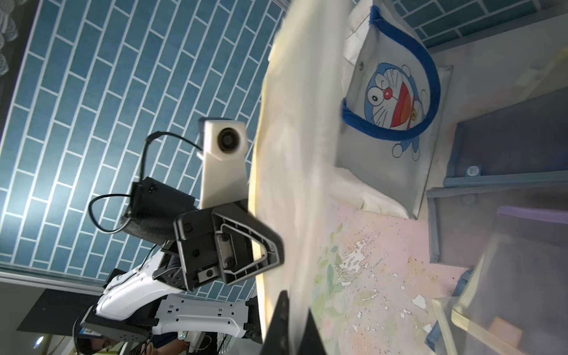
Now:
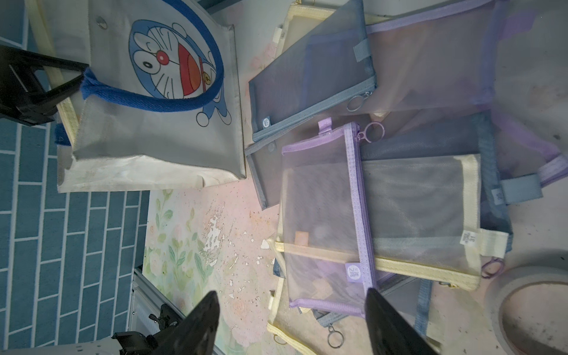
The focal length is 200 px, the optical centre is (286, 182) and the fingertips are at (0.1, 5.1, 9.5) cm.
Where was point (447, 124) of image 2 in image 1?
out of view
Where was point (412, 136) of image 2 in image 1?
out of view
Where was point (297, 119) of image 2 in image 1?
[531, 179]
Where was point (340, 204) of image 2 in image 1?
out of view
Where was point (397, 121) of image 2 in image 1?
out of view
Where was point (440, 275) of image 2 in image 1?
out of view
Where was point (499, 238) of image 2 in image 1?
out of view
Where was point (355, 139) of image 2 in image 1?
out of view
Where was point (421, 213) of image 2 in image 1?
out of view
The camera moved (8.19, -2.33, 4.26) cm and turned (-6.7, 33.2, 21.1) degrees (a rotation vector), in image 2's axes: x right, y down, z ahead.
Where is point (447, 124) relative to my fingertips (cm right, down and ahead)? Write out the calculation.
Match in image 1: out of view, so can't triangulate
Depth by eye ≈ 20.8 cm
Right of the camera ≈ 16.7 cm
Down from the camera ≈ -5.7 cm
Offset = (right, down, depth) − fingertips = (16.7, -5.7, 20.8) − (0.1, 5.1, 9.5) = (16.6, -10.8, 11.3) cm
If I closed now, would that point be between the fingertips? no
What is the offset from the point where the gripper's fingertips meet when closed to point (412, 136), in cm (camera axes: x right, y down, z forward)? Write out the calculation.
Match in image 1: out of view, so can't triangulate
Depth by eye ≈ 22.7 cm
Right of the camera ≈ 14.4 cm
Down from the camera ≈ -4.9 cm
Offset = (right, down, depth) − fingertips = (14.4, -4.9, 22.7) − (0.1, 5.1, 9.5) = (14.3, -10.0, 13.2) cm
If I closed now, would that point be between the fingertips? no
